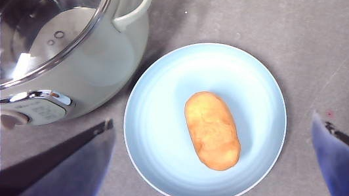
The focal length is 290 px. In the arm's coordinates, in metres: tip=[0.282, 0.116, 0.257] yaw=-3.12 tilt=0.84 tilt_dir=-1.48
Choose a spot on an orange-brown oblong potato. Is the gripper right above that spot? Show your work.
Orange-brown oblong potato: at (211, 130)
Where the gripper would land: (229, 183)
Error right in the image ≈ -0.017 m
Error up in the image ≈ 0.049 m
Image right, in the arm's axes = (cos(yaw), sin(yaw)) = (cos(-3.12), sin(-3.12)) = (-1.000, -0.022)
Image up, in the arm's axes = (-sin(yaw), cos(yaw)) = (0.022, -1.000)
Move = error right * image right + error up * image up = -0.017 * (-1.000, -0.022) + 0.049 * (0.022, -1.000) = (0.018, -0.049) m
New position = tip + move = (0.282, 0.116) + (0.018, -0.049) = (0.300, 0.067) m
Length of the move = sqrt(0.018^2 + (-0.049)^2) = 0.052 m
Lined up (within 0.02 m)? 0.052 >= 0.02, so no
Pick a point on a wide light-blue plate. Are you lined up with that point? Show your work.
Wide light-blue plate: at (158, 143)
Where the gripper would land: (229, 183)
Error right in the image ≈ -0.088 m
Error up in the image ≈ 0.049 m
Image right, in the arm's axes = (cos(yaw), sin(yaw)) = (cos(-3.12), sin(-3.12)) = (-1.000, -0.022)
Image up, in the arm's axes = (-sin(yaw), cos(yaw)) = (0.022, -1.000)
Move = error right * image right + error up * image up = -0.088 * (-1.000, -0.022) + 0.049 * (0.022, -1.000) = (0.089, -0.047) m
New position = tip + move = (0.282, 0.116) + (0.089, -0.047) = (0.371, 0.069) m
Length of the move = sqrt(0.089^2 + (-0.047)^2) = 0.101 m
Lined up (within 0.02 m)? 0.101 >= 0.02, so no
